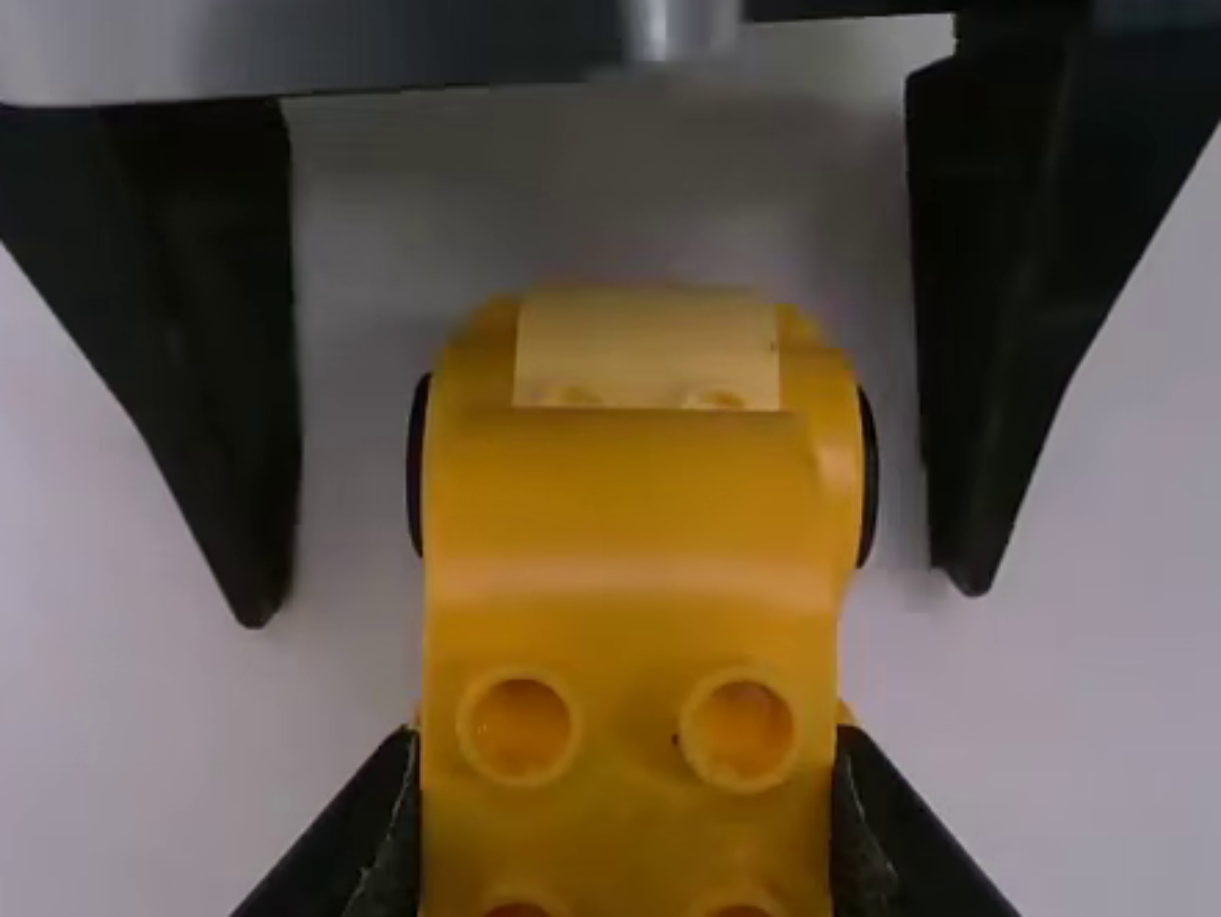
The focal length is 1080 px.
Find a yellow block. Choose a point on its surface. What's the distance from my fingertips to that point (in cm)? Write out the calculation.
Where the fingertips would meet: pixel (606, 794), depth ~ 9.5 cm
Yellow block: pixel (642, 559), depth ~ 8.5 cm
Ahead = object depth - fingertip depth = 8.5 - 9.5 = -1.0 cm
Right of the fingertips ~ 0.3 cm
Down from the fingertips ~ -2.2 cm
Straight-line distance = sqrt(ahead**2 + right**2 + down**2) = sqrt((-1.0)**2 + 0.3**2 + (-2.2)**2) = 2.4 cm
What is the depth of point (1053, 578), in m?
0.16
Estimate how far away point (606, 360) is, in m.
0.11
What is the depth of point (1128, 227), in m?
0.12
